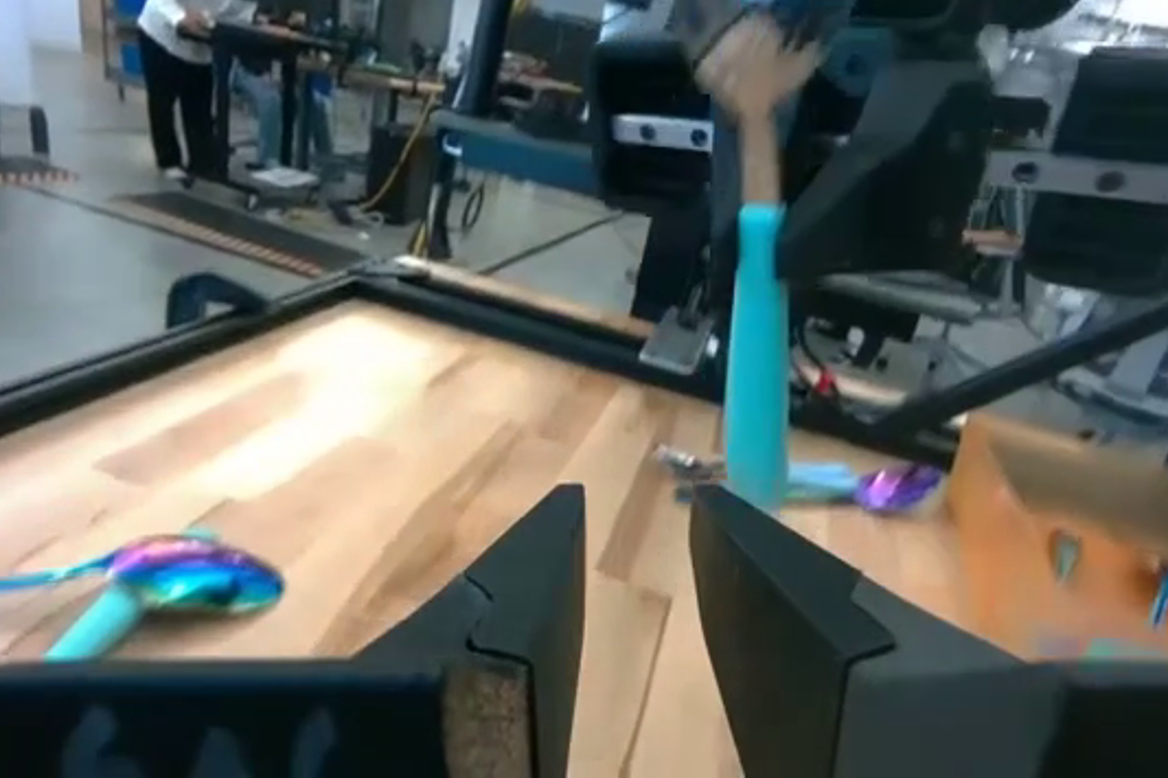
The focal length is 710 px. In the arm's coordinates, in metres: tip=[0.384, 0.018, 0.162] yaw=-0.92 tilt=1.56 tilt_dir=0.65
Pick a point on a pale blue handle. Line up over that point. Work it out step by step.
Pale blue handle: at (757, 362)
Where the gripper would land: below the image
Offset right in the image ≈ 0.031 m
Offset up in the image ≈ 0.066 m
Image right, in the arm's axes = (cos(yaw), sin(yaw)) = (cos(-0.92), sin(-0.92)) = (0.606, -0.796)
Image up, in the arm's axes = (-sin(yaw), cos(yaw)) = (0.796, 0.606)
Move = offset right × image right + offset up × image up = 0.031 × (0.606, -0.796) + 0.066 × (0.796, 0.606) = (0.071, 0.015) m
New position = tip + move = (0.384, 0.018) + (0.071, 0.015) = (0.455, 0.033) m
Distance to move = √(0.071² + 0.015²) = 0.073 m
Already lined up (within 0.02 m)? 0.073 ≥ 0.02, so no
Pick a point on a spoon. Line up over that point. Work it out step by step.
Spoon: at (187, 573)
Where the gripper would land: below the image
Offset right in the image ≈ -0.141 m
Offset up in the image ≈ 0.149 m
Image right, in the arm's axes = (cos(yaw), sin(yaw)) = (cos(-0.92), sin(-0.92)) = (0.606, -0.796)
Image up, in the arm's axes = (-sin(yaw), cos(yaw)) = (0.796, 0.606)
Move = offset right × image right + offset up × image up = -0.141 × (0.606, -0.796) + 0.149 × (0.796, 0.606) = (0.033, 0.203) m
New position = tip + move = (0.384, 0.018) + (0.033, 0.203) = (0.417, 0.221) m
Distance to move = √(0.033² + 0.203²) = 0.206 m
Already lined up (within 0.02 m)? 0.206 ≥ 0.02, so no
